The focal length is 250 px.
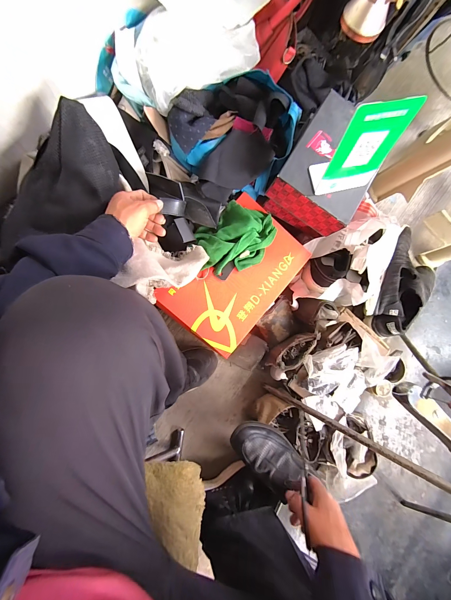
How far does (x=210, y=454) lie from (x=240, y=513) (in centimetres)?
14.5

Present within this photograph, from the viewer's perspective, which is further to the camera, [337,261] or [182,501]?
[337,261]

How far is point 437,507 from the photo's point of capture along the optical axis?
2.499 feet

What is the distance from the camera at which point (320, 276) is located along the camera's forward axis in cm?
66.2

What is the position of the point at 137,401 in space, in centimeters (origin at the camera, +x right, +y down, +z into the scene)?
(-8.0, 9.3, 23.2)

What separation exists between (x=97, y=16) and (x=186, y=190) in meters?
0.28

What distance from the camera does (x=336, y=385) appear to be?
0.63 metres

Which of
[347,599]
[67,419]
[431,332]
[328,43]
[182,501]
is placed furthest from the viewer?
[431,332]

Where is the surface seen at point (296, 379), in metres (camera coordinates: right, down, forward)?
(0.179, 0.200, 0.643)

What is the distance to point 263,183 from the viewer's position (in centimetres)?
53.9

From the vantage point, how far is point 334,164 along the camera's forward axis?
42.6cm

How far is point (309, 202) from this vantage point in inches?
19.68

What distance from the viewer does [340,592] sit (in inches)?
12.11

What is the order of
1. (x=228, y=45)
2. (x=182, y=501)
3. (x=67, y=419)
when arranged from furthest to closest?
(x=228, y=45) > (x=182, y=501) > (x=67, y=419)

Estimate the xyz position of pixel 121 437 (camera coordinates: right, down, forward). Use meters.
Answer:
(-0.091, 0.121, 0.224)

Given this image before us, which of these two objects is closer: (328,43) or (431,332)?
(328,43)

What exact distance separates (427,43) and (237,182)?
2.685 ft

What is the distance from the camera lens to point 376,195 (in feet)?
2.48

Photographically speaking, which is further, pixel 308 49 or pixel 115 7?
pixel 308 49

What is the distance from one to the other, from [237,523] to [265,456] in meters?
0.14

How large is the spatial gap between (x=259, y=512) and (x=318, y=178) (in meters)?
0.71

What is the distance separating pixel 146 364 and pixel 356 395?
60.7 centimetres

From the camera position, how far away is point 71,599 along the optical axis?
0.21m
